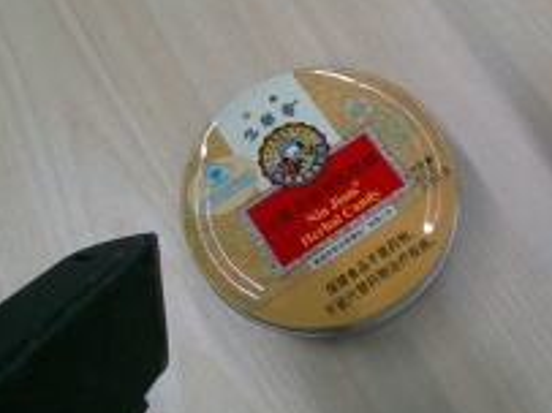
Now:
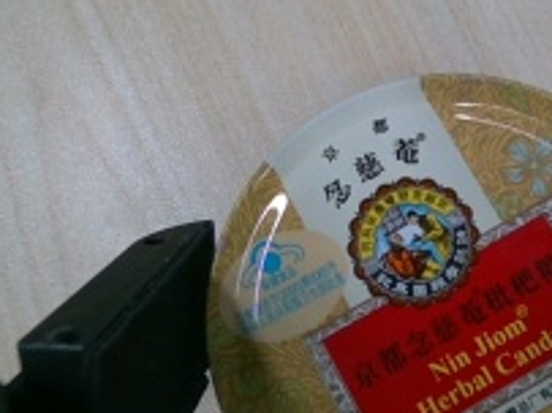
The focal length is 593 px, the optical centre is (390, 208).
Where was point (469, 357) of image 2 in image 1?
[327, 210]
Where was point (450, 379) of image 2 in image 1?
[317, 223]
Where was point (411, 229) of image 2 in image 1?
[292, 148]
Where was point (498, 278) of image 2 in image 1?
[342, 168]
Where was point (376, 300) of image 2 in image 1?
[275, 187]
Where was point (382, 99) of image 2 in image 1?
[273, 84]
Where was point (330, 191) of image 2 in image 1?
[247, 134]
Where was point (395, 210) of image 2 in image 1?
[283, 140]
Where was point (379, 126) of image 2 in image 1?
[272, 98]
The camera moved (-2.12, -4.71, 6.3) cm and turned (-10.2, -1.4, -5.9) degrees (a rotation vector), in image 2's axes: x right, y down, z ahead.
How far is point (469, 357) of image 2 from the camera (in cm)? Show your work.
Match in image 1: (327, 210)
Lens distortion: small
With the camera's turn undone = (327, 210) rotated by (10.2, 1.4, 5.9) degrees = (346, 98)
Shift in y = 98 - 357 = -259 px
Pixels from centre = 98 - 208 = -110 px
Depth = (focal length * move down - pixels from centre * move ahead) / shift = (593 * (-4.71) - (-110) * 6.3) / (-259) = (-2793.03 - (-693)) / (-259) = -2100.03 / (-259) = 8.1 cm
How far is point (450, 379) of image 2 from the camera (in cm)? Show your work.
Match in image 1: (317, 223)
Lens distortion: small
With the camera's turn undone = (317, 223) rotated by (10.2, 1.4, 5.9) degrees = (335, 110)
Shift in y = 110 - 379 = -269 px
Pixels from centre = 110 - 208 = -98 px
Depth = (focal length * move down - pixels from centre * move ahead) / shift = (593 * (-4.71) - (-98) * 6.3) / (-269) = (-2793.03 - (-617.4)) / (-269) = -2175.63 / (-269) = 8.1 cm
